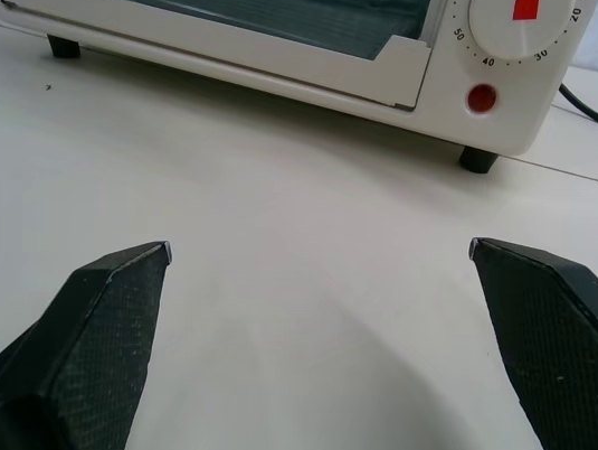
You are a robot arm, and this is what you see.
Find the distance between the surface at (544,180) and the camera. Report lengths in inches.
9.4 in.
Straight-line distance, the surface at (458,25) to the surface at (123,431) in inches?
7.6 in.
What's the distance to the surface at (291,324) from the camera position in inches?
5.0 in.
